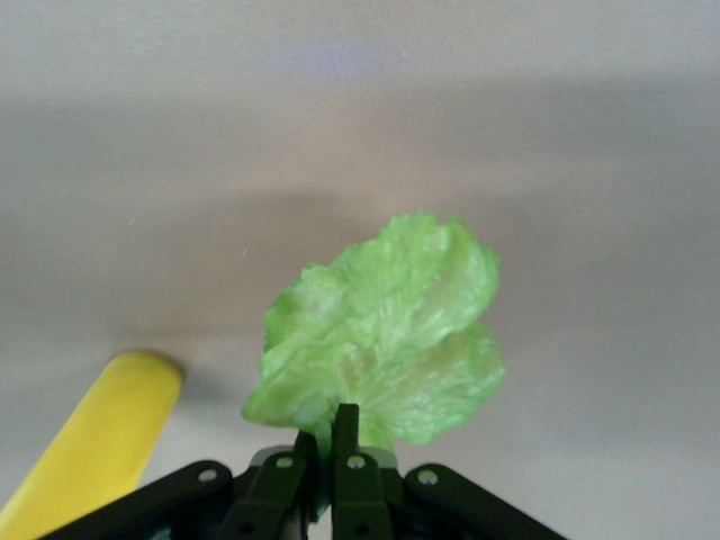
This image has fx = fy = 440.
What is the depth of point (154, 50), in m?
0.198
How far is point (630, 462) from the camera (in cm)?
32.2
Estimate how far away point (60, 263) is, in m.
0.251
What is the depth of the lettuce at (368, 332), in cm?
16.1
